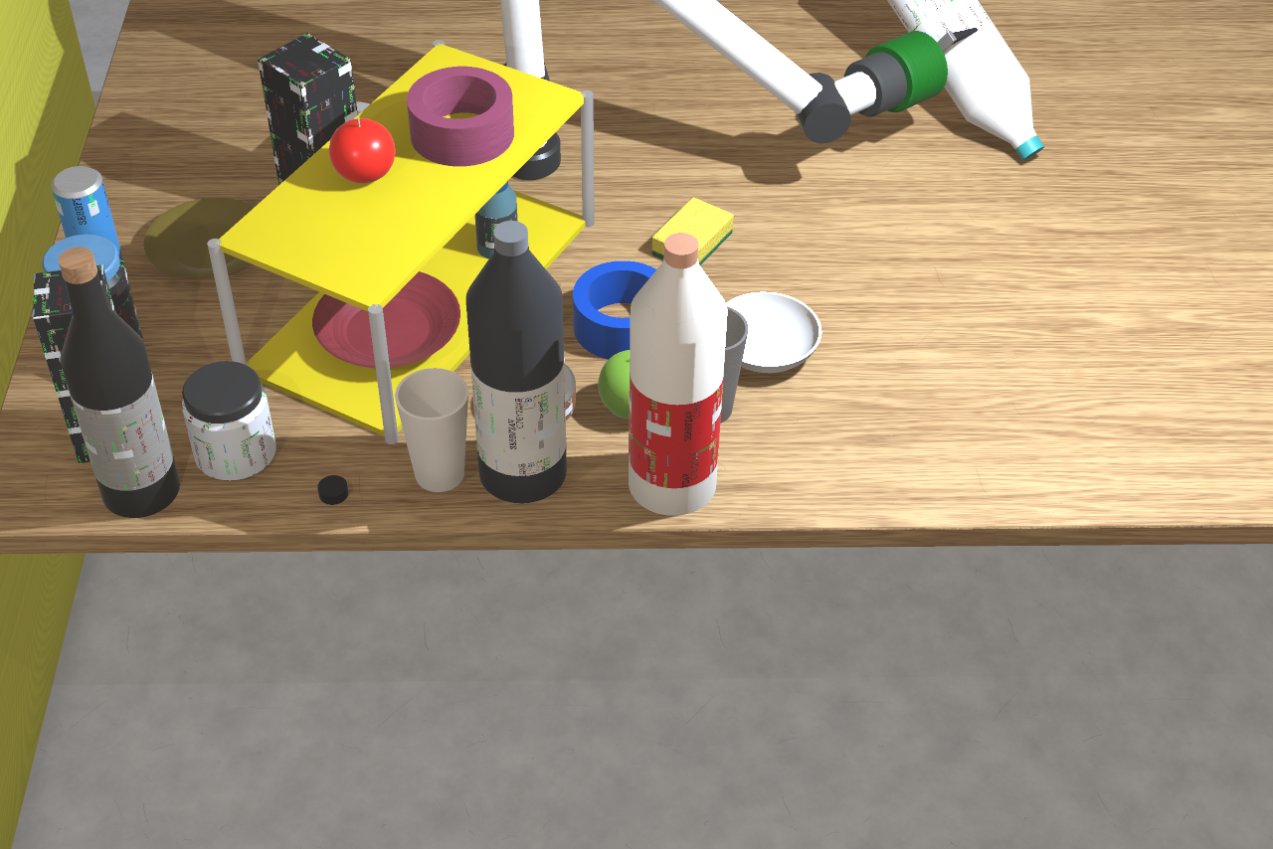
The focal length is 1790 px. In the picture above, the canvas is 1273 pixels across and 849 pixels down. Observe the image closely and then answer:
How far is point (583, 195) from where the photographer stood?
2033 mm

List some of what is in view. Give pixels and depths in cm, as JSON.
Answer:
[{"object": "bowl", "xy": [777, 331], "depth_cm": 193.9}, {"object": "sponge", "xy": [697, 224], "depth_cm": 202.5}]

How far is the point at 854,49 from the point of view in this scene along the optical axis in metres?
2.317

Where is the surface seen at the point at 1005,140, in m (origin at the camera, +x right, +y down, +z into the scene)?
(0.442, -0.339, 2.145)

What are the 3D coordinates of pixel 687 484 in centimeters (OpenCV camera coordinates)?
(4.9, 5.8, 173.0)

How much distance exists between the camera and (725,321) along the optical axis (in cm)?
161.4

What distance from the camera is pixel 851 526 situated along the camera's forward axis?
1753 mm

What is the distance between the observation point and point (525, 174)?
2112 mm

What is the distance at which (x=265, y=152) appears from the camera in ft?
7.064

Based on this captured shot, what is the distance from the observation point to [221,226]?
205.1 centimetres

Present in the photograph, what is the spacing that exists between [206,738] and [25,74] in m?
0.872

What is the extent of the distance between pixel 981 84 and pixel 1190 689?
0.857 meters

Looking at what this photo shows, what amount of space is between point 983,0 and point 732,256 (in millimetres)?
636

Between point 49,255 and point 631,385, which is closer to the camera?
point 631,385

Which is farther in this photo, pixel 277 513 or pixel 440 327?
pixel 440 327

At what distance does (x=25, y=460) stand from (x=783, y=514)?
76.0 cm

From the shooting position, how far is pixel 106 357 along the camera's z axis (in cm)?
161.0

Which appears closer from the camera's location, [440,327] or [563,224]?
[440,327]
